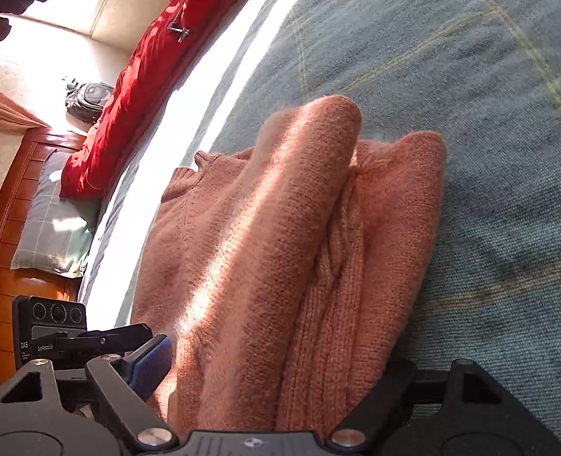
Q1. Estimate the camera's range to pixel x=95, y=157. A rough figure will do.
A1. About 107 centimetres from the camera.

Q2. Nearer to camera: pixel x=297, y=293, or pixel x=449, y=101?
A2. Pretty sure it's pixel x=297, y=293.

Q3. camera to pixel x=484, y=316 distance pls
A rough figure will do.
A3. Estimated at 11 centimetres.

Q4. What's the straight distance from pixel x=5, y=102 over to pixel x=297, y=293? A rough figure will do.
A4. Straight line: 206 centimetres.

